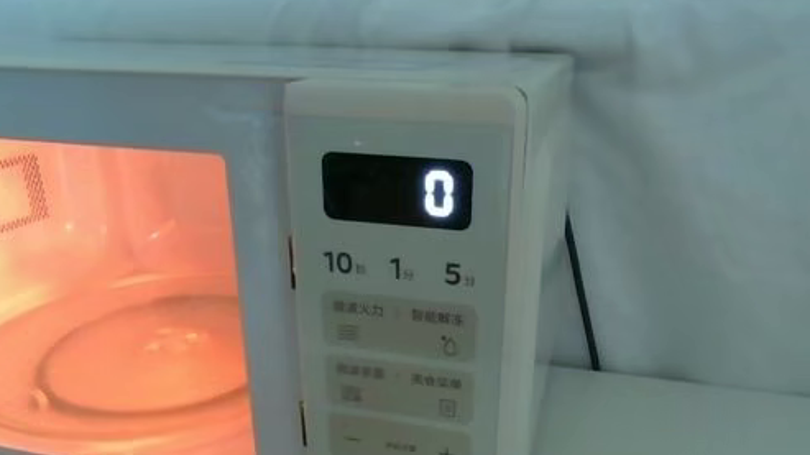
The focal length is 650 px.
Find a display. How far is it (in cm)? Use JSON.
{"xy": [377, 189], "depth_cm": 21.9}
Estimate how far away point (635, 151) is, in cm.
47.9
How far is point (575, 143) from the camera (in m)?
0.491
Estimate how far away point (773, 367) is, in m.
0.510
